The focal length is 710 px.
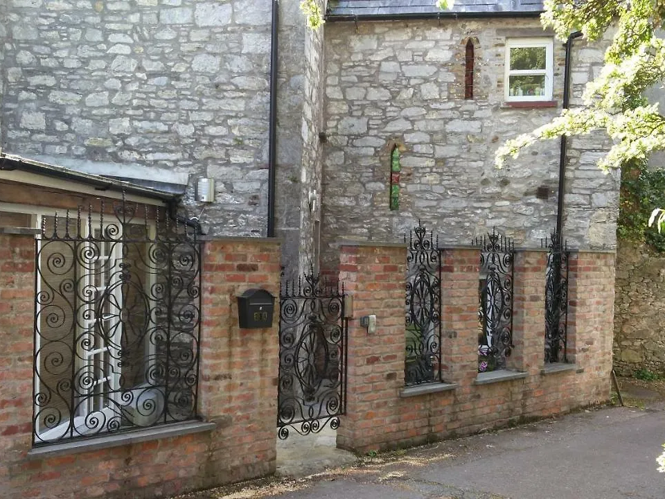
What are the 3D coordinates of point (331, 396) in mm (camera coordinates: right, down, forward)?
(-10, 1328, 6384)

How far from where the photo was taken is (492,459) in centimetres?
633

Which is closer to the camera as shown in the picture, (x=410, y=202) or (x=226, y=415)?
(x=226, y=415)

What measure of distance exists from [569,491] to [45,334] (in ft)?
14.7

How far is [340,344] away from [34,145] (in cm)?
491

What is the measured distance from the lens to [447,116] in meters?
10.3

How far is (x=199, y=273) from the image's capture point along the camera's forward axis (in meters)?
5.20

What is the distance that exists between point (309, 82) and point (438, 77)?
239 centimetres

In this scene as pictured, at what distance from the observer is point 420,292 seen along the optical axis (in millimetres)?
6796

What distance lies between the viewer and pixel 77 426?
19.6ft

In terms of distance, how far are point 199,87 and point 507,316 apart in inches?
176

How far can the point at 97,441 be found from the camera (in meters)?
4.55

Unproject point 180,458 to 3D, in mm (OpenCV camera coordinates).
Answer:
(-1077, 1479, 4983)

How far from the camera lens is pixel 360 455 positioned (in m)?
6.10

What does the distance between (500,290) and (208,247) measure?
376 centimetres

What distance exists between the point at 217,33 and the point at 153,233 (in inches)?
99.3

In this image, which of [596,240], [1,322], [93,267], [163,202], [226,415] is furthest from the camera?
[596,240]

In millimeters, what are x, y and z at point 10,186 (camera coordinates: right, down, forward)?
(-2523, -491, 5475)

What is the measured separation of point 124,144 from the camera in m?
8.55

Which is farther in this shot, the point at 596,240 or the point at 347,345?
the point at 596,240

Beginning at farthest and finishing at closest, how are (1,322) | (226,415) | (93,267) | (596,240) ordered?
1. (596,240)
2. (93,267)
3. (226,415)
4. (1,322)

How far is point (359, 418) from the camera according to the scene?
608cm
